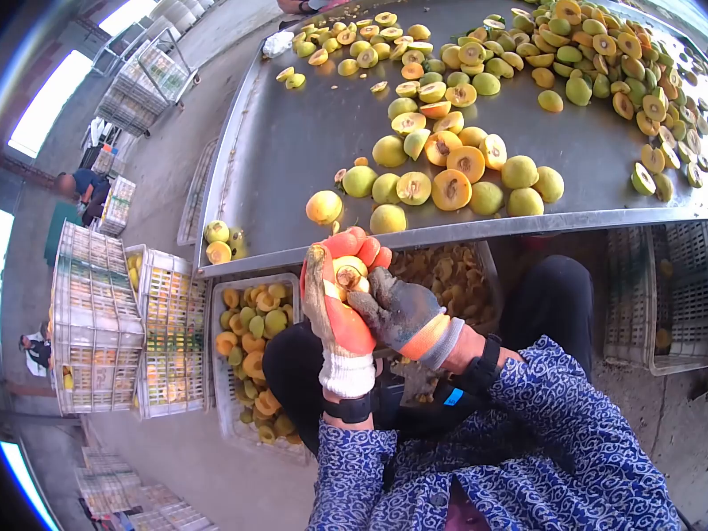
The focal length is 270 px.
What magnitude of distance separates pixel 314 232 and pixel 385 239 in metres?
0.189

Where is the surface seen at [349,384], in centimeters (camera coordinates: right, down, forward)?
(-0.7, 13.8, 29.6)

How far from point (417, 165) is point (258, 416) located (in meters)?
0.805

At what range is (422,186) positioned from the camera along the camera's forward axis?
433mm

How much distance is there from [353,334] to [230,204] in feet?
1.805

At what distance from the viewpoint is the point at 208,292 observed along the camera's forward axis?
2.644 feet

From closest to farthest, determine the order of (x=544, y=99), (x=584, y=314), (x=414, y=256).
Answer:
(x=584, y=314)
(x=544, y=99)
(x=414, y=256)

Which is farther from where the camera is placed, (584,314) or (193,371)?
(193,371)

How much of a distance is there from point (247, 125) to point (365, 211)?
21.30 inches

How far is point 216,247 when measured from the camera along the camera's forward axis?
1.915 ft

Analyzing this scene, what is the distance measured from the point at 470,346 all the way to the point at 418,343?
6.1 cm

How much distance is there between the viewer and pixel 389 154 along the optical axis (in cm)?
47.6

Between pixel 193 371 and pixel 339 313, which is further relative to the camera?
pixel 193 371

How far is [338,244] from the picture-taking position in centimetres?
31.1

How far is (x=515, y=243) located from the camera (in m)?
0.693

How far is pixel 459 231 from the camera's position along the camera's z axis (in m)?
0.372

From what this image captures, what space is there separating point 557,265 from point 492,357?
0.495 feet

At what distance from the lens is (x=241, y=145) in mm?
711

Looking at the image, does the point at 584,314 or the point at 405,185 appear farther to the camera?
the point at 405,185

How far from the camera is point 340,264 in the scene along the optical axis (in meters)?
0.321

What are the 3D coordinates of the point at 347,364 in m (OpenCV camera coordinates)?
(-0.008, 0.112, 0.296)

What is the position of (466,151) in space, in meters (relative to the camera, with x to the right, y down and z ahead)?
(0.185, -0.194, 0.402)

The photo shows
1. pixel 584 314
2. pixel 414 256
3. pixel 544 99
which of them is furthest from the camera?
pixel 414 256
